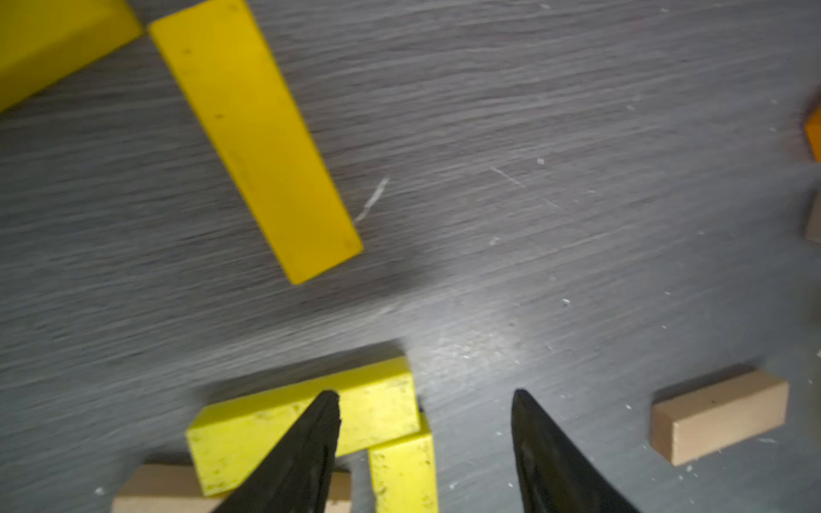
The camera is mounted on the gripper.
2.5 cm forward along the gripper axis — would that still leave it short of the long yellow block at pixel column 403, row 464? Nope
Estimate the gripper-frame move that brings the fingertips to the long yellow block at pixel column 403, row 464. Left: 0.6 cm / down: 5.0 cm / forward: 1.1 cm
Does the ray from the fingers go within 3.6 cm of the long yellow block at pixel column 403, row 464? Nope
